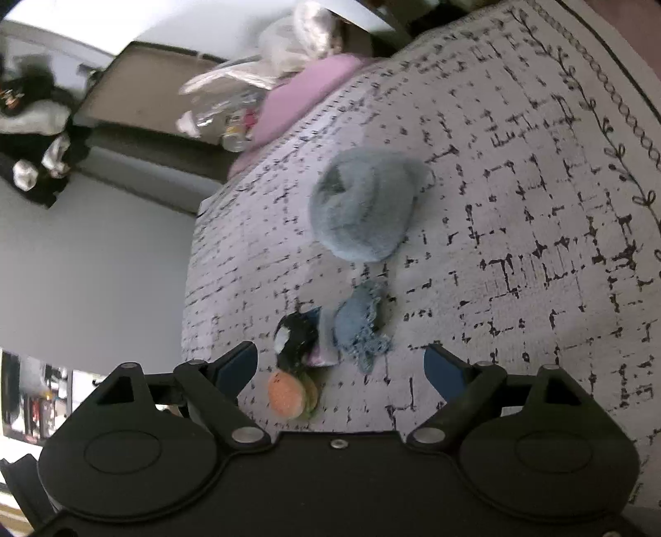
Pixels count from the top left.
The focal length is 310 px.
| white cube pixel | not in frame |
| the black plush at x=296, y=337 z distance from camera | 24.7 cm |
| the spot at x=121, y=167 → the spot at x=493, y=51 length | 145.7 cm |
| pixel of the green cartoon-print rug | can't see any green cartoon-print rug |
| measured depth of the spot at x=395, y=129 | 26.2 cm |
